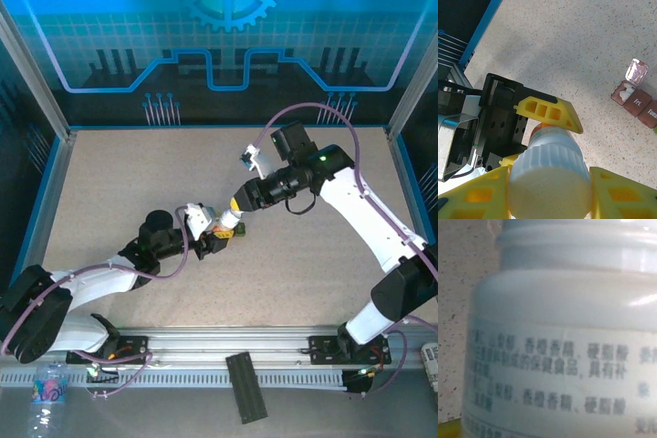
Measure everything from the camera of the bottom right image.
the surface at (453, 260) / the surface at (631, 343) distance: 0.45 m
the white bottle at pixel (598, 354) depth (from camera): 0.05 m
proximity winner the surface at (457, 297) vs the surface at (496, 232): The surface at (457, 297)
